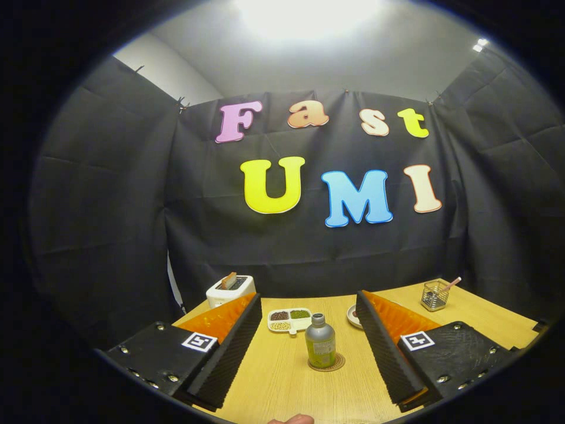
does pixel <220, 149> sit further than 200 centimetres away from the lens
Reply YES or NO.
NO
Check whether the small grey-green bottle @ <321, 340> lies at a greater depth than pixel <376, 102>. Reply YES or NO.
NO
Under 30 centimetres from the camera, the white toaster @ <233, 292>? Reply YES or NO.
NO
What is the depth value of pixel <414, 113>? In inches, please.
I'd estimate 31.6 inches.
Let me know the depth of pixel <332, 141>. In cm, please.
85.6 centimetres or so.
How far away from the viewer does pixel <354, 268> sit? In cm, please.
Estimated at 78.8 centimetres.
